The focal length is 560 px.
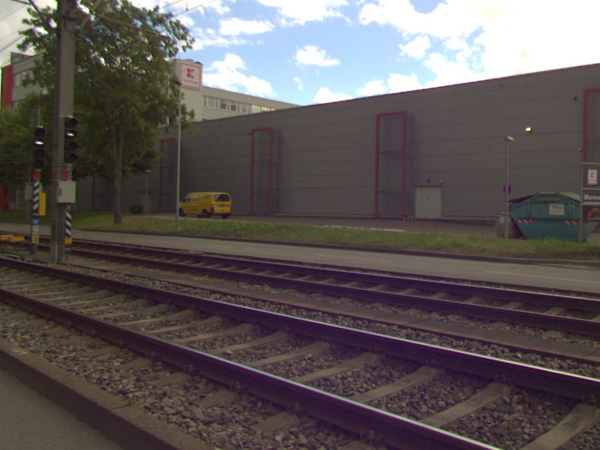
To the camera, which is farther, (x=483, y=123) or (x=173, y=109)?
(x=173, y=109)

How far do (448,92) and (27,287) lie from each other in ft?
103

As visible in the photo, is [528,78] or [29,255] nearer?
[29,255]

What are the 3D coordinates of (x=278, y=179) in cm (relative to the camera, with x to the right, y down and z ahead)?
(-177, -389, 4989)

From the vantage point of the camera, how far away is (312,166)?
46663 millimetres

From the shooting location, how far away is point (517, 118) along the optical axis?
33.4m

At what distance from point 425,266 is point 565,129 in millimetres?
21626

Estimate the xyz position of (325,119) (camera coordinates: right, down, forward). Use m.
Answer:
(2.13, -8.26, 45.43)

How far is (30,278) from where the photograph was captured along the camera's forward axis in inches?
474

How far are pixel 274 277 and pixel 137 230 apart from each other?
24962mm

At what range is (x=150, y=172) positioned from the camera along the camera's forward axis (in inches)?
2276

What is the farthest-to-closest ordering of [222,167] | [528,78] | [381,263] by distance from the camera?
[222,167] > [528,78] > [381,263]

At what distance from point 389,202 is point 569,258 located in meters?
25.0

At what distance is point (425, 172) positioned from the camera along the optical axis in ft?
126

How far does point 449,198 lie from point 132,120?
2094 centimetres

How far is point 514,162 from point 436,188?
610cm

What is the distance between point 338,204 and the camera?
44.6 meters

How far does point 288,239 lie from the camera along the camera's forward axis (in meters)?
24.8

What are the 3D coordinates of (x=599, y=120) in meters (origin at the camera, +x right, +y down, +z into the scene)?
(17.02, -5.74, 29.77)

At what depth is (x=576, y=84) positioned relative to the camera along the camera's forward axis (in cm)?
3068

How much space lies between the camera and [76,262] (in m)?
14.4

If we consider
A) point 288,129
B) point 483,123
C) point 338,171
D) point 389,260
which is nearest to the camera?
point 389,260

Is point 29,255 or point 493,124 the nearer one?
point 29,255
